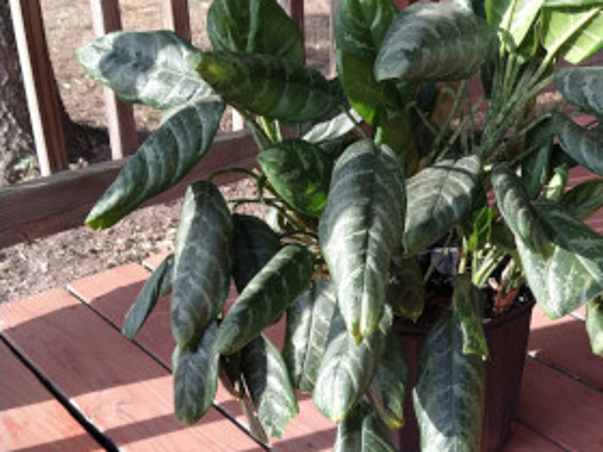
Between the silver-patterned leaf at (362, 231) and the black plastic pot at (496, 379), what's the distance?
Straight-line distance, the silver-patterned leaf at (362, 231) to the black plastic pot at (496, 379): 1.6ft.
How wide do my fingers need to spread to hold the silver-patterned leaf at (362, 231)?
The silver-patterned leaf at (362, 231) is approximately 0.3ft in width.
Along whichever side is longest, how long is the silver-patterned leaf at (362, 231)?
At its longest, the silver-patterned leaf at (362, 231) measures roughly 0.8ft.
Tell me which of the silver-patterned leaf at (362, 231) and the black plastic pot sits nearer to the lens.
Of the silver-patterned leaf at (362, 231) and the black plastic pot, the camera is closer to the silver-patterned leaf.
